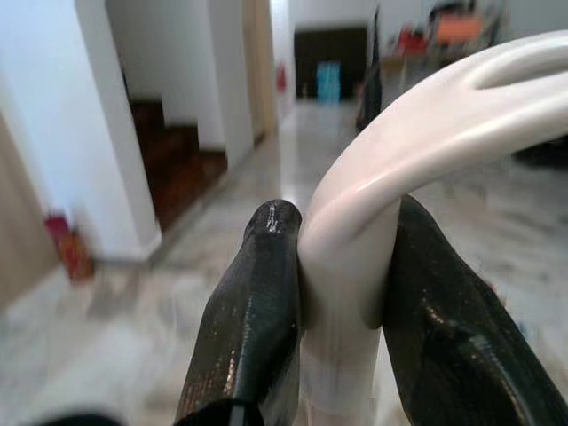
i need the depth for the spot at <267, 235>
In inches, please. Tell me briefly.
2.8 inches from the camera.
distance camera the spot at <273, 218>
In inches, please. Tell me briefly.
Depth: 3.0 inches.
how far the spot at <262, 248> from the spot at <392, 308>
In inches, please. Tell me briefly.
approx 1.1 inches
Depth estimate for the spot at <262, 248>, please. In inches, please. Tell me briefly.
The camera is 2.6 inches from the spot at <262, 248>.
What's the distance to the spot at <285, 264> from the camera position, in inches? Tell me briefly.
I'd say 2.5 inches.
